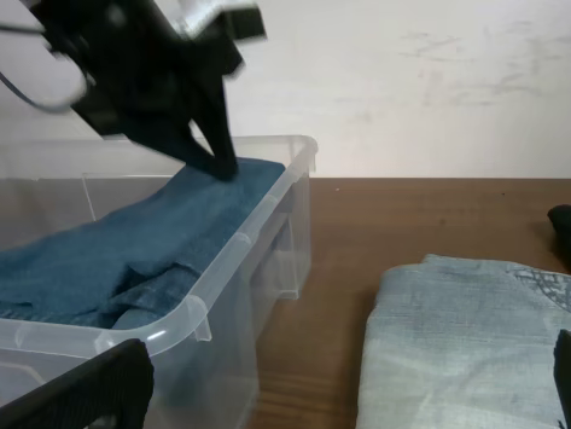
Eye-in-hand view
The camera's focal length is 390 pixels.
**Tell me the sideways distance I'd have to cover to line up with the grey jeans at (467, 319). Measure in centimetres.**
9.0 right

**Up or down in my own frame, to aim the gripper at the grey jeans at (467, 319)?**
down

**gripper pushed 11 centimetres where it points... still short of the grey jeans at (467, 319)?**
Yes.

